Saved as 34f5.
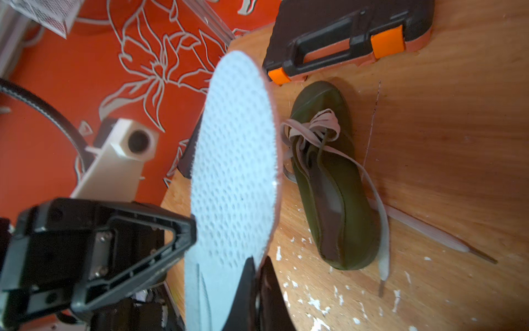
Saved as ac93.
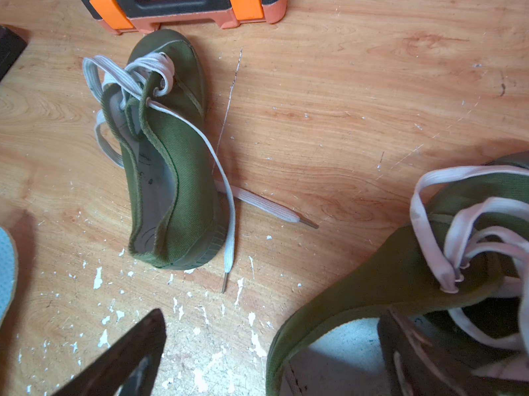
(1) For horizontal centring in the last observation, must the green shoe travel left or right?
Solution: right
